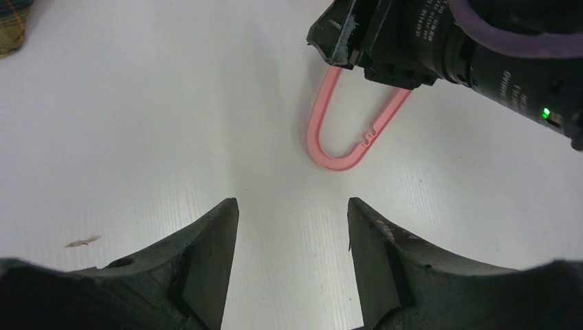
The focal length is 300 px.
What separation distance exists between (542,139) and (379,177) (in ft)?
0.866

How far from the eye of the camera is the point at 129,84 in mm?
313

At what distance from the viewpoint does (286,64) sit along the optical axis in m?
0.353

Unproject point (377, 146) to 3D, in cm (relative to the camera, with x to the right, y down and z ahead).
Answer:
(10.0, -2.5, 36.6)

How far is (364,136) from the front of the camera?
1.186 feet

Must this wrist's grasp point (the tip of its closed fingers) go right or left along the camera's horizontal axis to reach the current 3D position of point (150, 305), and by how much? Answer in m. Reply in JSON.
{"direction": "left", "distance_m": 0.027}

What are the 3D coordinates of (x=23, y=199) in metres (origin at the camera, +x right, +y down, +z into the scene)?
(-0.260, 0.032, 0.281)

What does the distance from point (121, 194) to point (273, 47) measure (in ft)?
0.765

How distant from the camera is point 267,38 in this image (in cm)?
35.2

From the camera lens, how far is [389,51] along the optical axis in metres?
0.187

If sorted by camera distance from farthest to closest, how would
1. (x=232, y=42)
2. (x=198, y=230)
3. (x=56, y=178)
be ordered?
1. (x=232, y=42)
2. (x=56, y=178)
3. (x=198, y=230)

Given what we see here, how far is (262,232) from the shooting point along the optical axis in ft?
1.066

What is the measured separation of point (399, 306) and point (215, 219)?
0.067m

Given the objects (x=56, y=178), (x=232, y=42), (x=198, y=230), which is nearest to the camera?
(x=198, y=230)

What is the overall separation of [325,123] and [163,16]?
0.218 meters

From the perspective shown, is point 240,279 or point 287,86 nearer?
point 240,279

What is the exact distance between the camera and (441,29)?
5.97 inches

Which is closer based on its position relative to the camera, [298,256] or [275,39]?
[298,256]

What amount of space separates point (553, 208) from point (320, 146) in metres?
0.349

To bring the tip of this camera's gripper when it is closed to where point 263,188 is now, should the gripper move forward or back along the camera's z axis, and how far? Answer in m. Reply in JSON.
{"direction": "forward", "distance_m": 0.181}

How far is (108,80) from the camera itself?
0.309m

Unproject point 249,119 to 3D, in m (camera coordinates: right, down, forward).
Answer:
(-0.053, -0.053, 0.336)

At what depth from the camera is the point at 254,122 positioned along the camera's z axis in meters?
0.337

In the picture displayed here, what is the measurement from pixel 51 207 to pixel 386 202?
1.164 feet

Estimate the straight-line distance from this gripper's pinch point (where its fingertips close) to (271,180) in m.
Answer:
0.186

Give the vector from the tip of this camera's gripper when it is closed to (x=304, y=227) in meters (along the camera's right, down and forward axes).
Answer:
(0.012, 0.050, 0.186)

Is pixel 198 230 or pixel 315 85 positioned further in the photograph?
pixel 315 85
